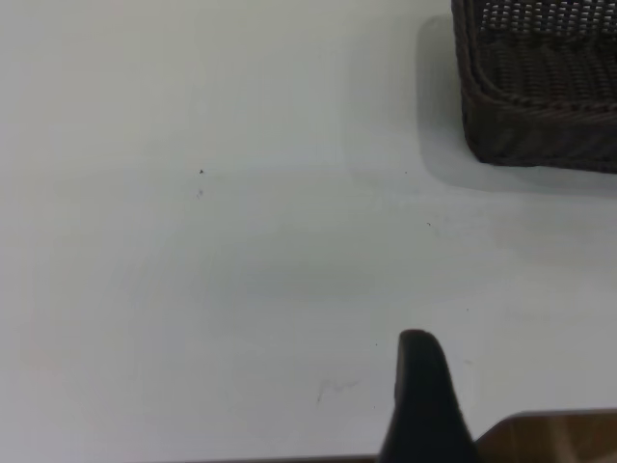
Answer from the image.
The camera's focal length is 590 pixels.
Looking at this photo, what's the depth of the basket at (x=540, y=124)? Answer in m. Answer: 0.420 m.
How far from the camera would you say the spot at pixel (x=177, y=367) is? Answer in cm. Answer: 42.6 cm.
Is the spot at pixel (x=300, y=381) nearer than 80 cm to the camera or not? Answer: Yes.
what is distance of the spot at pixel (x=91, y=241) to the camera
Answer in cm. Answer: 47.0 cm.
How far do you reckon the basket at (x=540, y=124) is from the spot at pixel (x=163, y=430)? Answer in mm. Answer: 338 mm.
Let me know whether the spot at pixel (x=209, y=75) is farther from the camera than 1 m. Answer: No.
